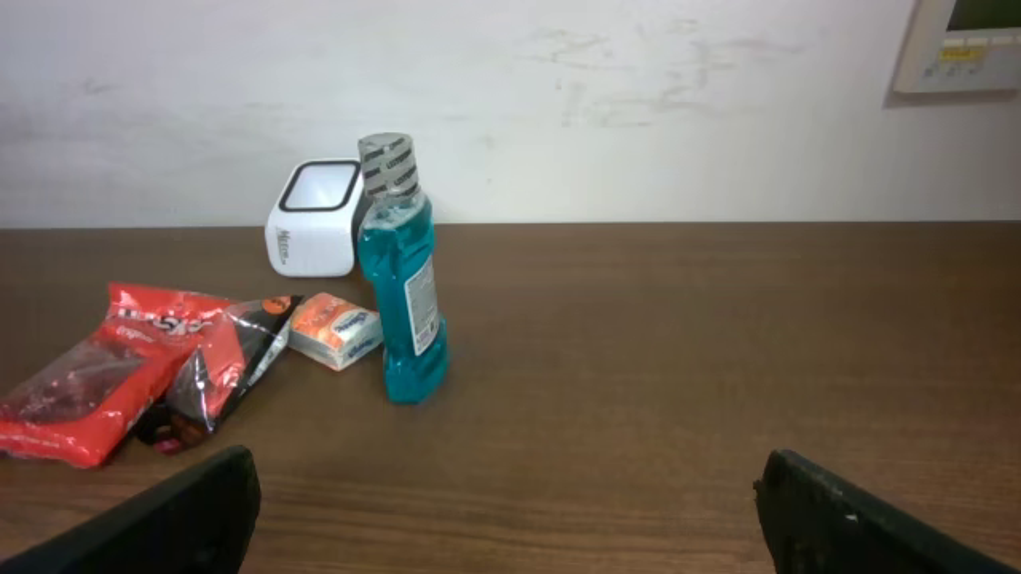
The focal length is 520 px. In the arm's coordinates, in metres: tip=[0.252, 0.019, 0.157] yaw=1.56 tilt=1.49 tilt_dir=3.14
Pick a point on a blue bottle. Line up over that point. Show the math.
Blue bottle: pixel (399, 273)
Where the gripper would land: below the picture
Offset right in the picture ~ -0.068 m
Offset up in the picture ~ 0.205 m
Picture right, in the arm's axes = (cos(yaw), sin(yaw)) = (cos(1.56), sin(1.56)) = (0.011, 1.000)
Picture up, in the arm's axes = (-sin(yaw), cos(yaw)) = (-1.000, 0.011)
Move = offset right * picture right + offset up * picture up = -0.068 * (0.011, 1.000) + 0.205 * (-1.000, 0.011) = (-0.206, -0.066) m
Goal = tip + move = (0.252, 0.019) + (-0.206, -0.066) = (0.046, -0.047) m
Distance to move = sqrt((-0.206)**2 + (-0.066)**2) = 0.216 m
Already lined up (within 0.02 m)? 0.216 >= 0.02, so no
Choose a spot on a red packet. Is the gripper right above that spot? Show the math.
Red packet: pixel (98, 391)
Where the gripper would land: below the picture
Offset right in the picture ~ -0.282 m
Offset up in the picture ~ 0.195 m
Picture right, in the arm's axes = (cos(yaw), sin(yaw)) = (cos(1.56), sin(1.56)) = (0.011, 1.000)
Picture up, in the arm's axes = (-sin(yaw), cos(yaw)) = (-1.000, 0.011)
Move = offset right * picture right + offset up * picture up = -0.282 * (0.011, 1.000) + 0.195 * (-1.000, 0.011) = (-0.198, -0.280) m
Goal = tip + move = (0.252, 0.019) + (-0.198, -0.280) = (0.054, -0.261) m
Distance to move = sqrt((-0.198)**2 + (-0.280)**2) = 0.343 m
Lined up (within 0.02 m)? 0.343 >= 0.02, so no
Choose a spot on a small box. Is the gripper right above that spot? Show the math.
Small box: pixel (334, 332)
Where the gripper would land: below the picture
Offset right in the picture ~ -0.140 m
Offset up in the picture ~ 0.257 m
Picture right, in the arm's axes = (cos(yaw), sin(yaw)) = (cos(1.56), sin(1.56)) = (0.011, 1.000)
Picture up, in the arm's axes = (-sin(yaw), cos(yaw)) = (-1.000, 0.011)
Move = offset right * picture right + offset up * picture up = -0.140 * (0.011, 1.000) + 0.257 * (-1.000, 0.011) = (-0.259, -0.137) m
Goal = tip + move = (0.252, 0.019) + (-0.259, -0.137) = (-0.007, -0.118) m
Distance to move = sqrt((-0.259)**2 + (-0.137)**2) = 0.293 m
Lined up (within 0.02 m)? 0.293 >= 0.02, so no
